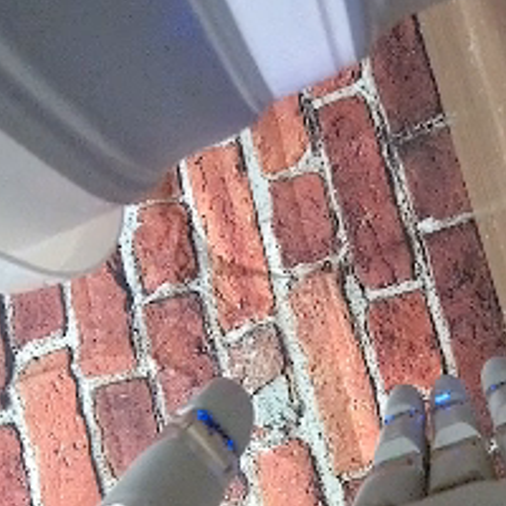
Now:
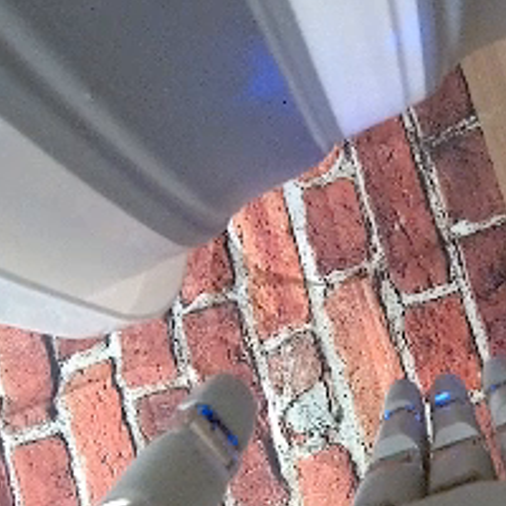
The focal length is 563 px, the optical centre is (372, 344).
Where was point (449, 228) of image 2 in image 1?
[414, 225]
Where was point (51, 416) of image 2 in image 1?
[4, 405]
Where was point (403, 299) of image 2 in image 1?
[367, 294]
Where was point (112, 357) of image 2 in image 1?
[69, 346]
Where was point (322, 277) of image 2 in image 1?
[287, 269]
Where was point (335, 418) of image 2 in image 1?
[296, 413]
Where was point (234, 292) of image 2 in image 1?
[196, 282]
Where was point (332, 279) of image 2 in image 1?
[297, 272]
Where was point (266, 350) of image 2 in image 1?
[228, 342]
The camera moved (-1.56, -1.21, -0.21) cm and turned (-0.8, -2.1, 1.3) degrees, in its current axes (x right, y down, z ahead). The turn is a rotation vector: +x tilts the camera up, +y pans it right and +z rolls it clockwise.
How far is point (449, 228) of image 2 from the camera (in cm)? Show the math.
In image 1: (414, 225)
Lens distortion: small, but non-square pixels can throw off triangulation
Depth ≈ 53.7 cm
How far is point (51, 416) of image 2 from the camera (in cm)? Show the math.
In image 1: (4, 405)
Lens distortion: small, but non-square pixels can throw off triangulation
Depth ≈ 56.8 cm
